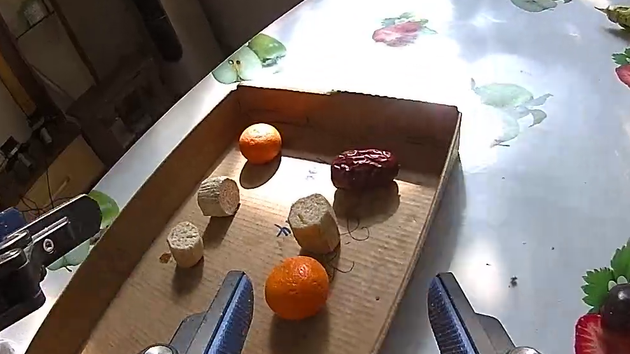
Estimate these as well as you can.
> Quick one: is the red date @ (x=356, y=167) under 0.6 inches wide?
nope
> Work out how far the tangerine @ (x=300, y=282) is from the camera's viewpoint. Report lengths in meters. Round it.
It's about 0.20 meters away.
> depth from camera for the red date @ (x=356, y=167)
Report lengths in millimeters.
Roughly 248 millimeters.
